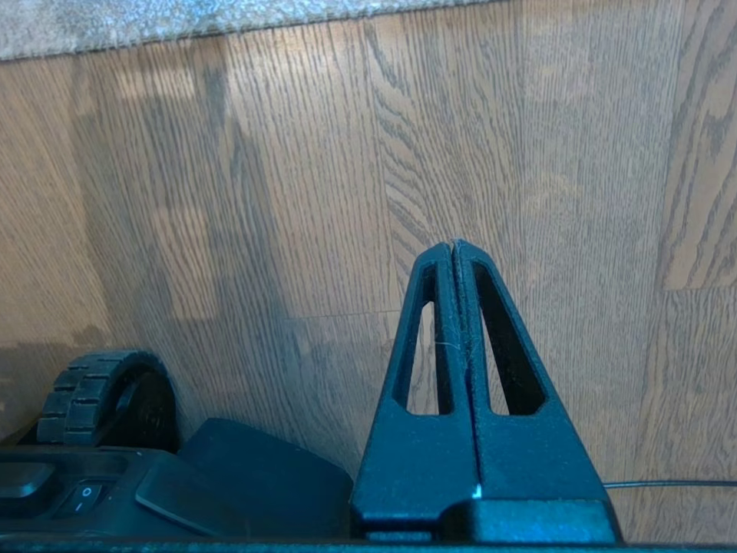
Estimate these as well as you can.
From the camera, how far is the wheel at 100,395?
I'd estimate 466 millimetres.
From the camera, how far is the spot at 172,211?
I'd estimate 496 millimetres.
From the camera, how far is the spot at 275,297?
I'd estimate 521 millimetres.
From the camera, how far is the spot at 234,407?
I'd estimate 586 millimetres.
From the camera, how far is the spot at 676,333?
I'd estimate 473 millimetres.
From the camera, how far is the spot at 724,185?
I'd estimate 411 millimetres.
